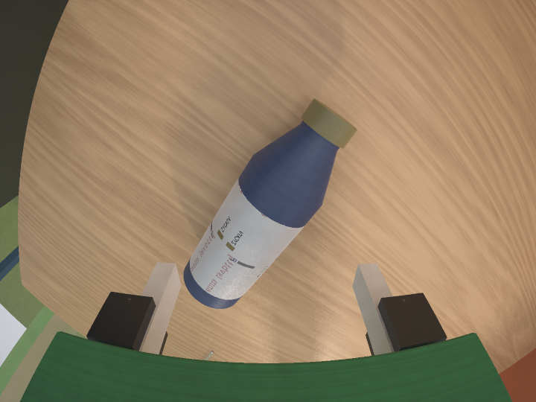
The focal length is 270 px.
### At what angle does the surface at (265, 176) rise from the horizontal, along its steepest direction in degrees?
42

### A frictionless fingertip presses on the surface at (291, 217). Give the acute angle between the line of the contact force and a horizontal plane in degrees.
70

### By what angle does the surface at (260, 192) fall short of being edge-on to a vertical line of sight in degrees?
61

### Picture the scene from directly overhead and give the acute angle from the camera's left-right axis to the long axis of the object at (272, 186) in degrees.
58

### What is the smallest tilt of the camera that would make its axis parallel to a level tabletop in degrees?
62

